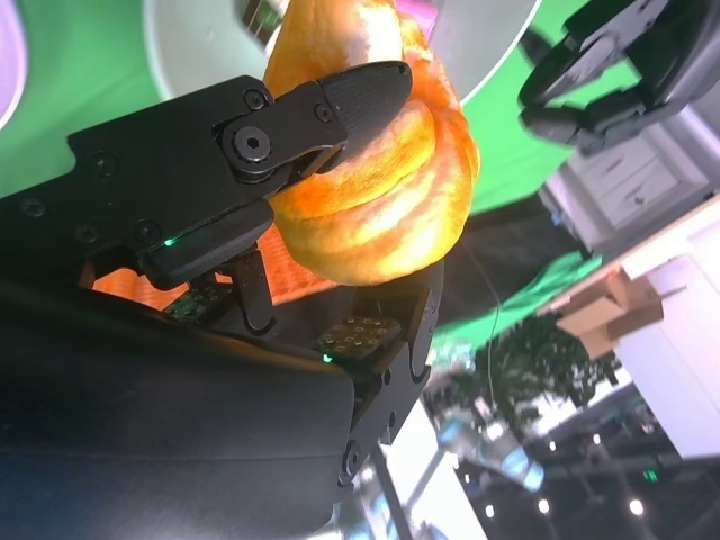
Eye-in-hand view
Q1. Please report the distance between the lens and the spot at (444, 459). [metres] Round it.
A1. ~1.62 metres.

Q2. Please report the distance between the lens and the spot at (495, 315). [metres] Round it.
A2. ~1.16 metres.

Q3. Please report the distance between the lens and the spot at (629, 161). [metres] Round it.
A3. ~1.93 metres.

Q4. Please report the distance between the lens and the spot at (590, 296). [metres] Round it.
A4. ~2.13 metres.

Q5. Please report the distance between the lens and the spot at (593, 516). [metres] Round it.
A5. ~5.18 metres.

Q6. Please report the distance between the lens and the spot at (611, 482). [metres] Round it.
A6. ~5.20 metres.

